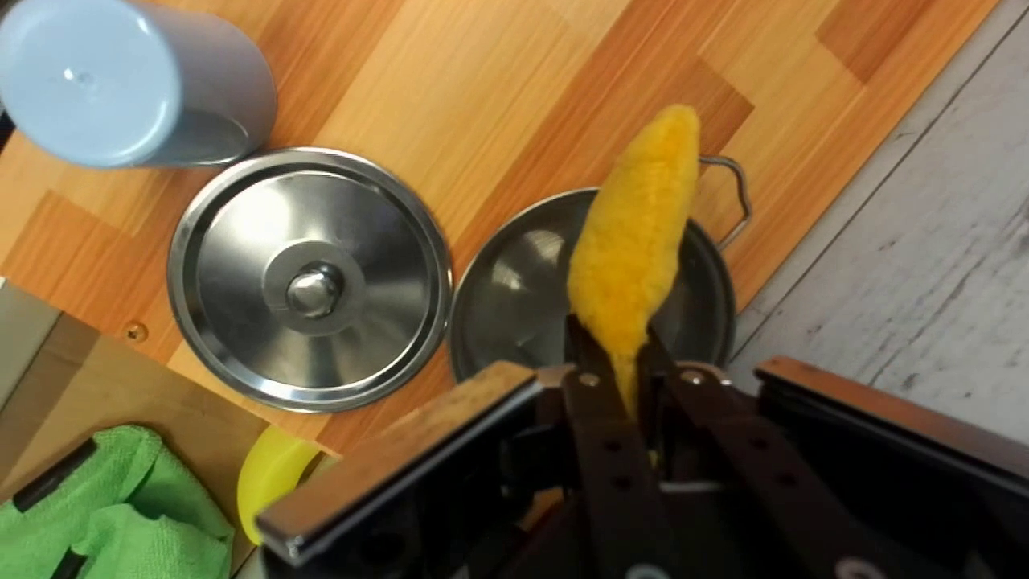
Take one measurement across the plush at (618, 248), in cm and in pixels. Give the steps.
Real size: about 2.9 cm
Endpoints: (579, 237), (679, 266)
Size in the image = sqrt((679 - 579)^2 + (266 - 237)^2) = 104 px
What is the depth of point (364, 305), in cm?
21.6
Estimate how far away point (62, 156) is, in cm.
13.2
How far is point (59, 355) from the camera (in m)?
0.296
